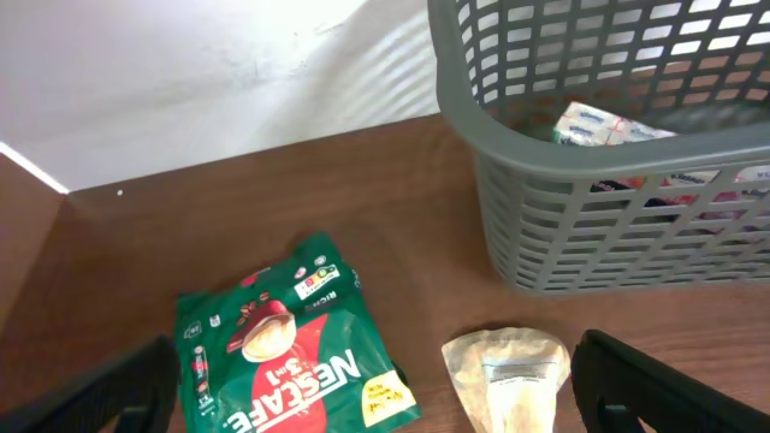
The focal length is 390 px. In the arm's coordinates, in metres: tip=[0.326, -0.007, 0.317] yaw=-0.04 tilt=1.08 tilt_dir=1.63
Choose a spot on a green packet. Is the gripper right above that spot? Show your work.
Green packet: pixel (290, 372)
Going straight down, the gripper lands: below the image
Offset right in the image ≈ -0.138 m
Offset up in the image ≈ 0.064 m
Image right, in the arm's axes = (cos(yaw), sin(yaw)) = (cos(-0.04), sin(-0.04)) = (0.999, -0.040)
Image up, in the arm's axes = (-sin(yaw), cos(yaw)) = (0.040, 0.999)
Move = offset right · image right + offset up · image up = -0.138 · (0.999, -0.040) + 0.064 · (0.040, 0.999) = (-0.135, 0.069) m
Target = tip + move = (0.326, -0.007) + (-0.135, 0.069) = (0.191, 0.062) m
Distance to move = √((-0.135)² + 0.069²) = 0.152 m
Lined up (within 0.02 m)? 0.152 ≥ 0.02, so no
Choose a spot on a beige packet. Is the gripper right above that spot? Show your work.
Beige packet: pixel (509, 361)
Going straight down, the gripper lands: below the image
Offset right in the image ≈ 0.063 m
Offset up in the image ≈ 0.073 m
Image right, in the arm's axes = (cos(yaw), sin(yaw)) = (cos(-0.04), sin(-0.04)) = (0.999, -0.040)
Image up, in the arm's axes = (-sin(yaw), cos(yaw)) = (0.040, 0.999)
Move = offset right · image right + offset up · image up = 0.063 · (0.999, -0.040) + 0.073 · (0.040, 0.999) = (0.066, 0.070) m
Target = tip + move = (0.326, -0.007) + (0.066, 0.070) = (0.392, 0.063) m
Distance to move = √(0.066² + 0.070²) = 0.096 m
Lined up (within 0.02 m)? 0.096 ≥ 0.02, so no
